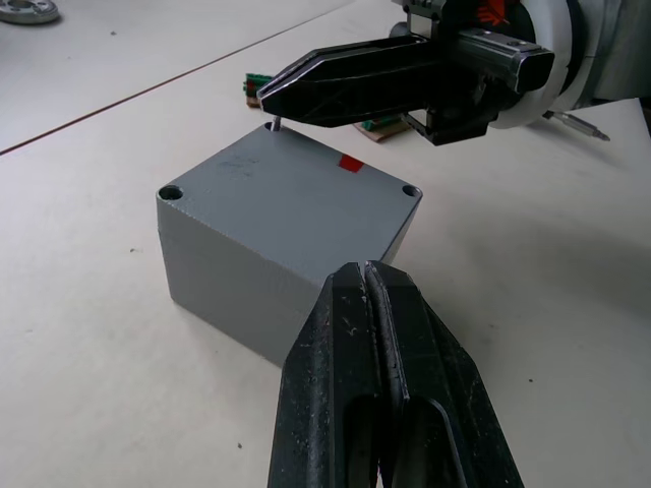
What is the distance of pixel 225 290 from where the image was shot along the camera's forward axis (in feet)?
0.480

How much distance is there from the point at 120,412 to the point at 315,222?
0.312 ft

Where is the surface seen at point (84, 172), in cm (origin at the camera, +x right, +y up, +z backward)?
(-13.2, 3.8, -21.6)

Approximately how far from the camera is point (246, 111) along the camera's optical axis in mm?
291

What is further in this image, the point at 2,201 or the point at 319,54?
the point at 2,201

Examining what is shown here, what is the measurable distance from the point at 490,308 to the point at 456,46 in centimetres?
12.7

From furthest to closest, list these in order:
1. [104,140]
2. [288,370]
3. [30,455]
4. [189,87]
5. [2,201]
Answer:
[189,87]
[104,140]
[2,201]
[30,455]
[288,370]

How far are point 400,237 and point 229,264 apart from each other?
0.065m

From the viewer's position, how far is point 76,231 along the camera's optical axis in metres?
0.187

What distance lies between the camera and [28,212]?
189mm

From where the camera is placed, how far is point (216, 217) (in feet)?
0.433

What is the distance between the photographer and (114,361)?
0.150m

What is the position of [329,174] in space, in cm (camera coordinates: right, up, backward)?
(0.1, 2.7, -15.9)

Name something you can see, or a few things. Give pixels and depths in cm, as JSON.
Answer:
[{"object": "small screw", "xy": [275, 125], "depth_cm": 17.1}, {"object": "lid", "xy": [294, 189], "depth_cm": 15.0}]

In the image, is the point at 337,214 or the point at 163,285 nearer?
the point at 337,214

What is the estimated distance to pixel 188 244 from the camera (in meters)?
0.139

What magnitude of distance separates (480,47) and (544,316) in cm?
14.1

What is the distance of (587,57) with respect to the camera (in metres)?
0.159
